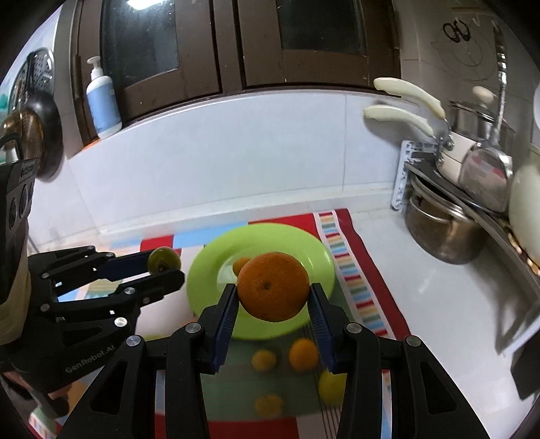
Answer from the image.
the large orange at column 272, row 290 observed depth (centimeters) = 10
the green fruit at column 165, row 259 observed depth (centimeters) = 14
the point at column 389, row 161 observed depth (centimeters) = 38
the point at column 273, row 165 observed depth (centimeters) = 37
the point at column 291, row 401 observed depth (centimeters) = 17
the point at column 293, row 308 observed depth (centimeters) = 10
